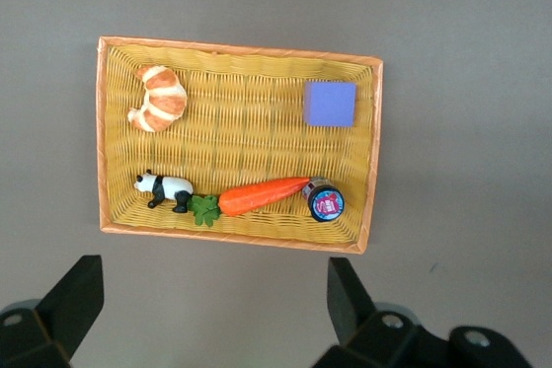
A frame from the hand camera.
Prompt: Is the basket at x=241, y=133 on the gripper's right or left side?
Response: Right for the basket at x=241, y=133.

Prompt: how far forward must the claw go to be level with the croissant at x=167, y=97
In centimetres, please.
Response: Looks like 38.9 cm.

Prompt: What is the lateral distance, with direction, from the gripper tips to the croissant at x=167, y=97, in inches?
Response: Something like 3.6 in left.

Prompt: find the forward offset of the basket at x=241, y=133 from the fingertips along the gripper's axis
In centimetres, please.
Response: Approximately 43.7 cm.

